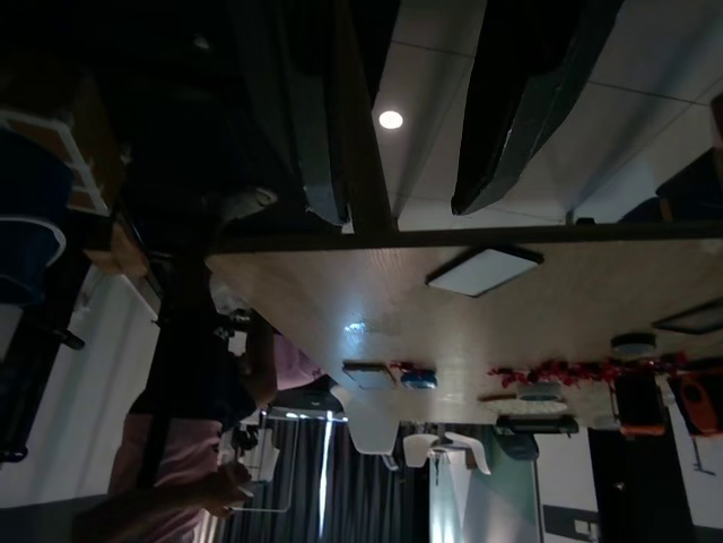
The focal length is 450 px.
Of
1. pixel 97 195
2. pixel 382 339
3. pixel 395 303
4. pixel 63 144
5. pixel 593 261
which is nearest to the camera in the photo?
pixel 593 261

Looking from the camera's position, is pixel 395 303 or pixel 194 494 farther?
pixel 194 494

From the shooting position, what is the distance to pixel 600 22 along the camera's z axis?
0.200 feet

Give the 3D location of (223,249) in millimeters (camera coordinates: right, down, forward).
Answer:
(-119, -24, 386)

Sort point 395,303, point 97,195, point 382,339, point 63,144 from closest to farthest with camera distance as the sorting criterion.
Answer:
point 395,303
point 382,339
point 63,144
point 97,195

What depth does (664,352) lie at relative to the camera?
23.39 inches

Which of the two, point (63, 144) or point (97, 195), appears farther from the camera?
point (97, 195)

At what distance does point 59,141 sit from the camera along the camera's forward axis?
871 millimetres

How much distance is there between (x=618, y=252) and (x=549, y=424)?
91.8cm

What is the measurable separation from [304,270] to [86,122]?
753 mm

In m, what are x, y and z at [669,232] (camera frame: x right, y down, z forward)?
(0.225, -0.033, 0.330)

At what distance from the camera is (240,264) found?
1.307 ft

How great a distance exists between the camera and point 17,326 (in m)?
1.07

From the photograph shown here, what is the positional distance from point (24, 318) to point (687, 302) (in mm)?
1291

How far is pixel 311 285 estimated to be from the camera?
435 millimetres

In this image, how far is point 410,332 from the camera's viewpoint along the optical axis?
22.33 inches

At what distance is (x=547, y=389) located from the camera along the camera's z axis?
31.83 inches

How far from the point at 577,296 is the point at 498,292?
2.99 inches

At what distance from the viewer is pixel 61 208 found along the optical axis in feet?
3.09

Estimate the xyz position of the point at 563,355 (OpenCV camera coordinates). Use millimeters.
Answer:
(285, 111, 639)

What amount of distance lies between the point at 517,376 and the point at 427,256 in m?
0.46

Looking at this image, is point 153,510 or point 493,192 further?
point 153,510

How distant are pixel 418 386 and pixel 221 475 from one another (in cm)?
66.2
